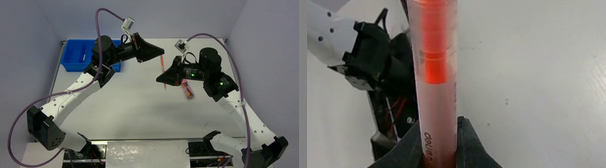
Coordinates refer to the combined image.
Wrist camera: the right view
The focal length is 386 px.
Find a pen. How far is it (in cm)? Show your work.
Pixel: (428, 31)
Opposite edges: (413, 54), (455, 52)
Size in the image = sqrt((455 - 413)**2 + (54 - 52)**2) = 42 px
Real size ~ 1.1 cm
Distance from the camera = focal length * real size / size in the image = 386 * 1.1 / 42 = 10.1 cm
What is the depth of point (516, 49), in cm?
56.1
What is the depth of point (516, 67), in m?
0.549
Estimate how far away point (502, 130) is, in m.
0.522
